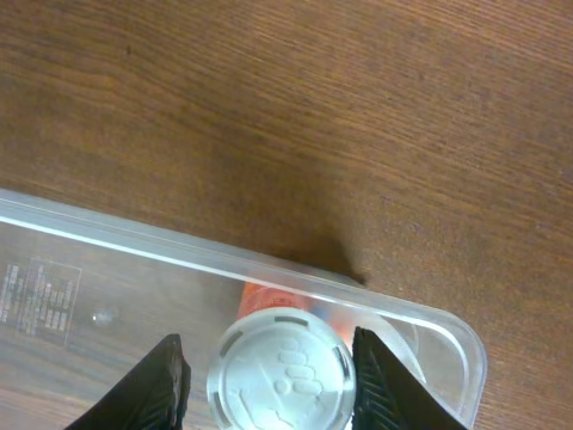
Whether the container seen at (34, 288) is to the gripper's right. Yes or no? No.
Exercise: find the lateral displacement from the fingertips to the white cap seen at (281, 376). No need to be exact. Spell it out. Seven millimetres to the right.
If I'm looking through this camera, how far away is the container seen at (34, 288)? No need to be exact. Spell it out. Two hundred twenty-eight millimetres.
